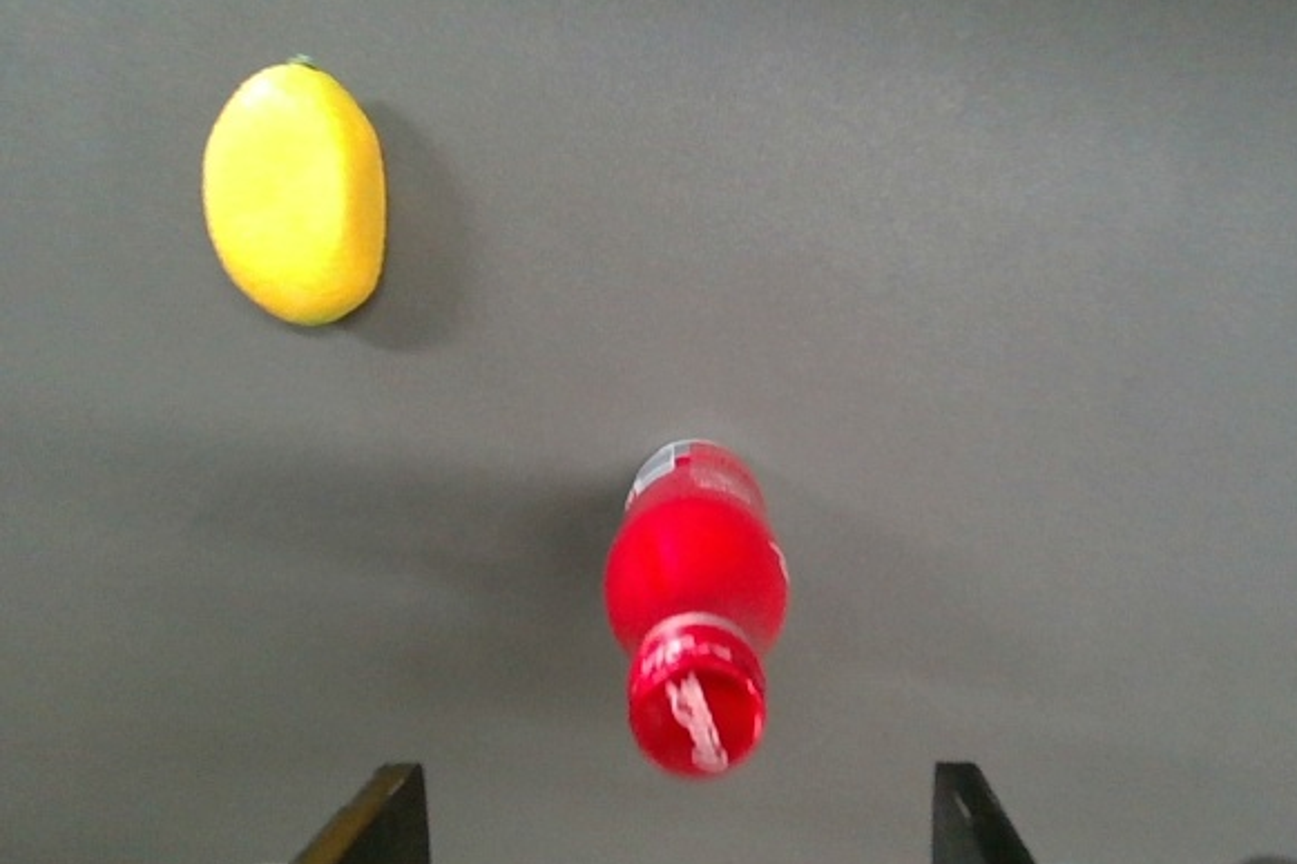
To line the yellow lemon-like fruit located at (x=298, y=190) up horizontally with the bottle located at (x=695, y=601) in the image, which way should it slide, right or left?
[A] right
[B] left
[A]

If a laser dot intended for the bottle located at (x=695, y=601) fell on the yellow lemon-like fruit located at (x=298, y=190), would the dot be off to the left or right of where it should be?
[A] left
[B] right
[A]

